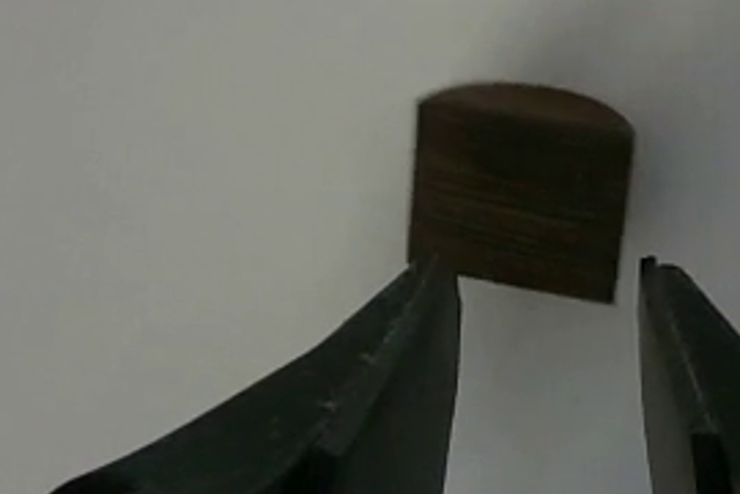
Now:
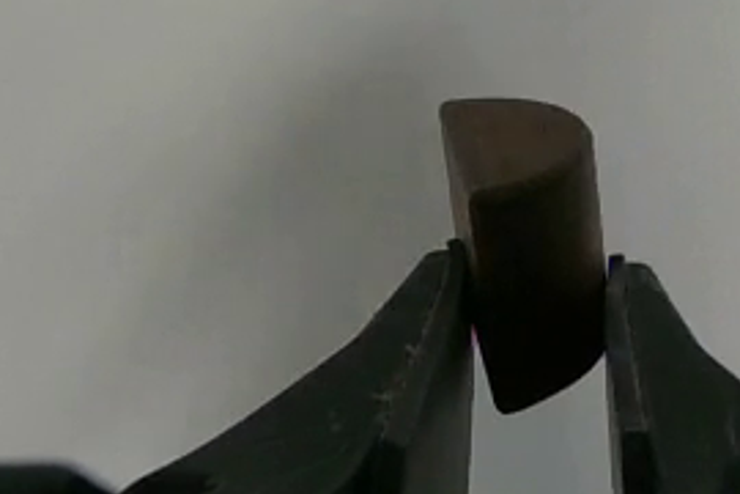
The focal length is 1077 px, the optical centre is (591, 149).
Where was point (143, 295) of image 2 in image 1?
[226, 303]
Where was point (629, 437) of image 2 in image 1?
on the gripper
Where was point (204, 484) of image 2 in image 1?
on the gripper
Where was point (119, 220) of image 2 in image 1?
[200, 237]
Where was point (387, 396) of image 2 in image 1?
on the gripper
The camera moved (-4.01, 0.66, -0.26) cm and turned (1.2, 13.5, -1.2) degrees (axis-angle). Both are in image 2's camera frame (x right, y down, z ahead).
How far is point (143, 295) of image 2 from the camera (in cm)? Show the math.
Match in image 1: (226, 303)
Lens distortion: small
With the camera's turn undone = (226, 303) rotated by (-1.2, -13.5, 1.2) degrees = (-94, 335)
Shift in x = -94 - 143 = -237 px
Pixels from centre = -94 - 591 = -685 px
Depth = (focal length × move right - pixels from centre × move ahead) / shift = (1077 × (-4.01) - (-685) × (-0.26)) / (-237) = (-4318.77 - 178.1) / (-237) = -4496.87 / (-237) = 19.0 cm
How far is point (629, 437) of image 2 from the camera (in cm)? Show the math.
Match in image 1: it moves with the camera, so can't triangulate
Depth by eye ≈ 8.4 cm
